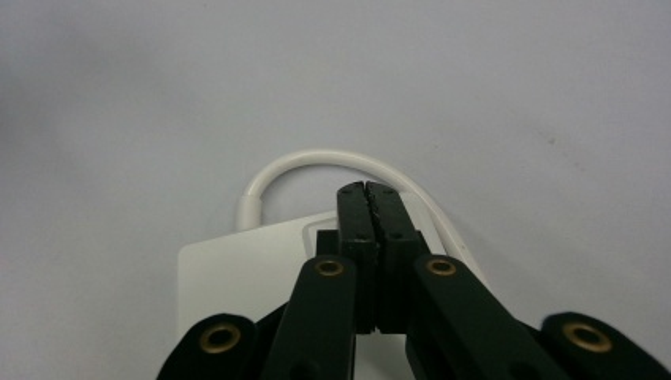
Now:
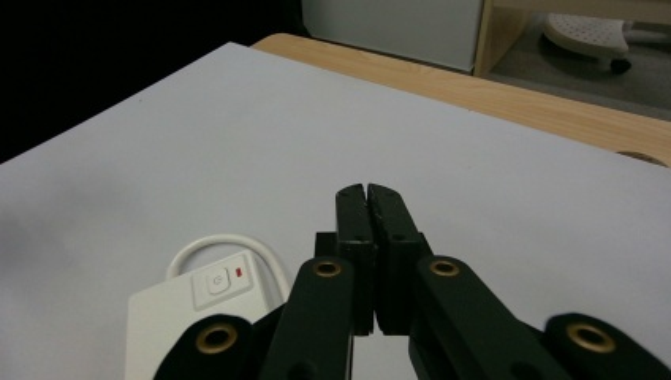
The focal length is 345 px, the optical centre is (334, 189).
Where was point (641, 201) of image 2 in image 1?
out of view
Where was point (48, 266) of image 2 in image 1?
[31, 154]
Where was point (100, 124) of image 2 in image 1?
out of view
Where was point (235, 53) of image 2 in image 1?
out of view
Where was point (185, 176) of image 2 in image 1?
[259, 42]
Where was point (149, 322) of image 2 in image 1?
hidden
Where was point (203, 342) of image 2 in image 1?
on the gripper
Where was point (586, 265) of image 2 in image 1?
out of view
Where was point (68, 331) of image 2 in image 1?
[63, 280]
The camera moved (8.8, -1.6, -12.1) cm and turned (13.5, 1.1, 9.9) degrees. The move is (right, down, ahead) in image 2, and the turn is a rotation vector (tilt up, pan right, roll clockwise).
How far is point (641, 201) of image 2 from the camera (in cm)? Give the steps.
In image 1: out of view, so can't triangulate
Estimated depth ≈ 25.1 cm
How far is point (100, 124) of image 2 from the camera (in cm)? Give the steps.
In image 1: out of view, so can't triangulate
Estimated depth ≈ 43.7 cm
